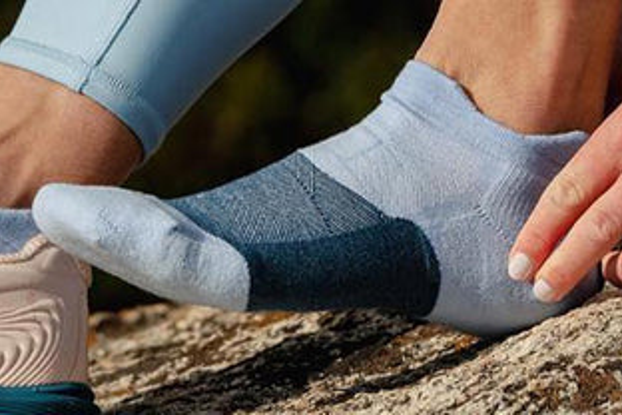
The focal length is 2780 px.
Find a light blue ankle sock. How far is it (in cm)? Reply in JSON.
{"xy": [345, 218], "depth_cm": 125.2}
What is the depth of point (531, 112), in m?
1.29
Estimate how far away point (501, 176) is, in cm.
128.1
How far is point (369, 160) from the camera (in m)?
1.28
